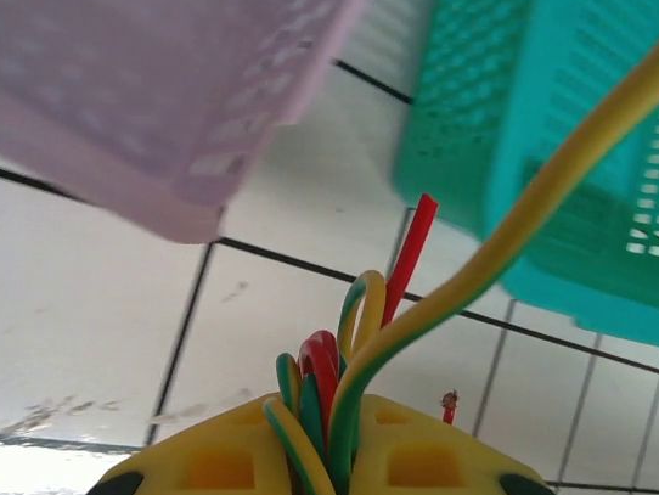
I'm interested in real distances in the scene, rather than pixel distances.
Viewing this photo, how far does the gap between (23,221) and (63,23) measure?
0.08m

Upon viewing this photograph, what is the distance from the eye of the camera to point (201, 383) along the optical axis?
22.0 centimetres

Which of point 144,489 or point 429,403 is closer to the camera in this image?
point 144,489

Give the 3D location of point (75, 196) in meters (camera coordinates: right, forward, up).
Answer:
(-0.101, 0.186, 0.020)

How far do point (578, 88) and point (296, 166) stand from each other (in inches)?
8.16

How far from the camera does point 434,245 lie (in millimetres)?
276

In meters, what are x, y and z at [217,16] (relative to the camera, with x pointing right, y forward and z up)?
(-0.049, 0.204, 0.100)

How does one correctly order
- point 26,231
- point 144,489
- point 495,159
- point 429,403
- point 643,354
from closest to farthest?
point 144,489 < point 495,159 < point 26,231 < point 429,403 < point 643,354

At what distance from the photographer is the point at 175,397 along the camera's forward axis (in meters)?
0.21

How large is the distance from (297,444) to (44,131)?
166 millimetres

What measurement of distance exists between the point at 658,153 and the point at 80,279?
367mm

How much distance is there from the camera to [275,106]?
0.14 meters

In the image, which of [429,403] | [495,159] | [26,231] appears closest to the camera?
[495,159]

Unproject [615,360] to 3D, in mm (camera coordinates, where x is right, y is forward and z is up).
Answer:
(220, 374, -87)

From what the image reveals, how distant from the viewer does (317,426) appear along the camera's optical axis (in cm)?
7.4

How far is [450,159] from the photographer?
0.647 ft

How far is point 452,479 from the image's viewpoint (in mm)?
71

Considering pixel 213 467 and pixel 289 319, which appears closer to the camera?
pixel 213 467

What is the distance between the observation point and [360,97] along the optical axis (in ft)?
0.80

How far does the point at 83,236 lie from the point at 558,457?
34.9 cm

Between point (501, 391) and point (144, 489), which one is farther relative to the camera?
point (501, 391)

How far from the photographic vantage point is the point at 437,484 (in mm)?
71

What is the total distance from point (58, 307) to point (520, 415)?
0.29m
